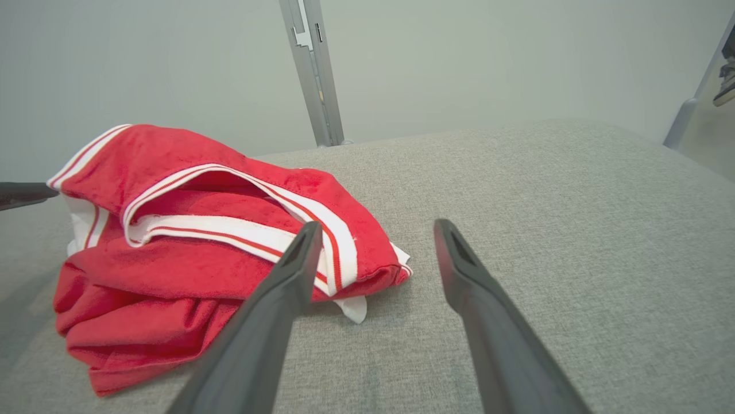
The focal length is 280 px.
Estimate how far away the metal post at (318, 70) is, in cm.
62.6
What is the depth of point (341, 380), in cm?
15.4
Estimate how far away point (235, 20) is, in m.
0.56
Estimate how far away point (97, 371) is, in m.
0.15
